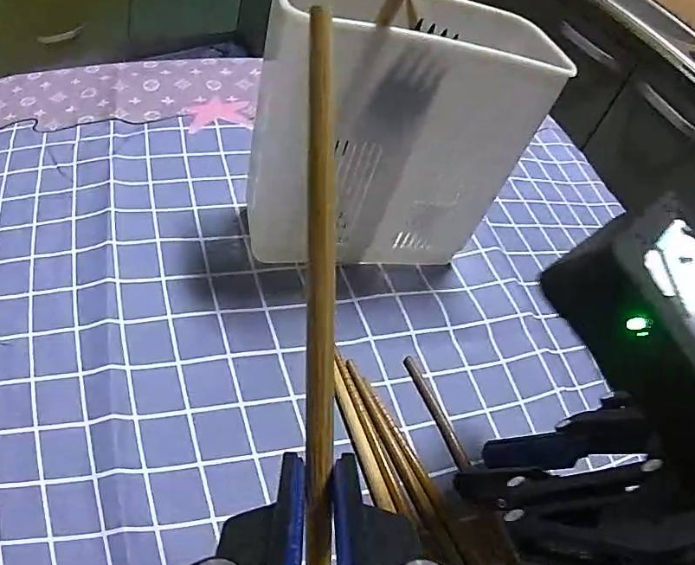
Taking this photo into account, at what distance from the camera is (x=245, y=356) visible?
27.0cm

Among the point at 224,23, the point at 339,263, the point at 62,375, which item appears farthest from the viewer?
the point at 224,23

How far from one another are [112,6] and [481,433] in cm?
169.6

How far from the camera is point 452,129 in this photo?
0.819ft

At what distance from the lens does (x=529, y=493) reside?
0.184 m

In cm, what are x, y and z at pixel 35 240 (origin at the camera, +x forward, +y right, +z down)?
(28.1, -18.7, -3.0)

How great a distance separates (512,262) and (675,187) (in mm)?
589

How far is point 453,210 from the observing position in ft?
0.991

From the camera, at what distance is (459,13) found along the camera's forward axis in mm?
255

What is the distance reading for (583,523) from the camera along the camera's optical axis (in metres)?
0.157

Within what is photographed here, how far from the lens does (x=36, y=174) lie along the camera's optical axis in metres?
0.314

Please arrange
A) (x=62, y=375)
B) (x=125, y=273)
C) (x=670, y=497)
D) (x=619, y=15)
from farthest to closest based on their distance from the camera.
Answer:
1. (x=619, y=15)
2. (x=125, y=273)
3. (x=62, y=375)
4. (x=670, y=497)

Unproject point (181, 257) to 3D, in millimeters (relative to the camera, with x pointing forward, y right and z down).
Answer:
(300, -96, -16)

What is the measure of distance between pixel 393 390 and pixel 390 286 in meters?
0.070

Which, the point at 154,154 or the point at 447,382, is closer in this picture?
the point at 447,382

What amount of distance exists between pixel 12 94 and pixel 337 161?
0.310 metres

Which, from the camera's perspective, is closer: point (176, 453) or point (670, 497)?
point (670, 497)

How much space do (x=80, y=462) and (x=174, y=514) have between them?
0.167 feet

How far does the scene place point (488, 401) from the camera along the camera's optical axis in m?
0.292

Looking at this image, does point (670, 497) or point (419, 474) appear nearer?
point (670, 497)

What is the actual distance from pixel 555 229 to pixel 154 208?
0.305 meters

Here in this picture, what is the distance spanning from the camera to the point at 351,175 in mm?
263

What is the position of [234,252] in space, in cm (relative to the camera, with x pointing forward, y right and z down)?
(31.2, -6.7, -1.9)
